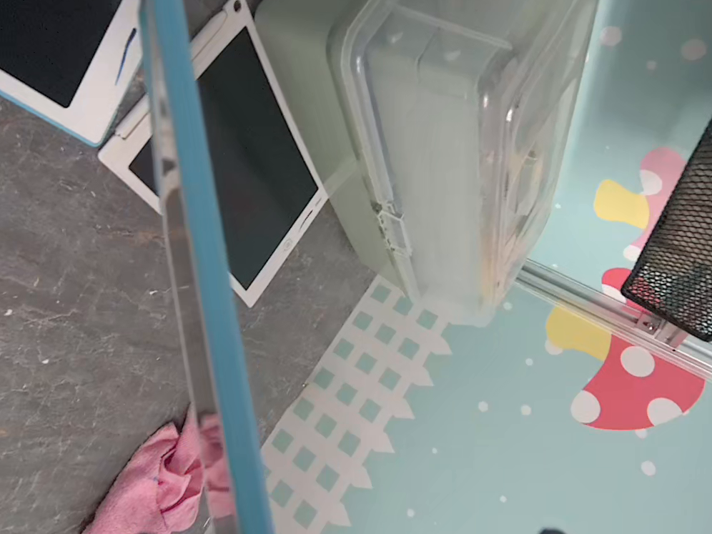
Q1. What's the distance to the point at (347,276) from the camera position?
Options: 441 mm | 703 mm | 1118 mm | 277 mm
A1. 703 mm

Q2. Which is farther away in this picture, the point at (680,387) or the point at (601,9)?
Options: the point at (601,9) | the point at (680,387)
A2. the point at (680,387)

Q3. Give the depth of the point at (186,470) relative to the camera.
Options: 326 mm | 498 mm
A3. 498 mm

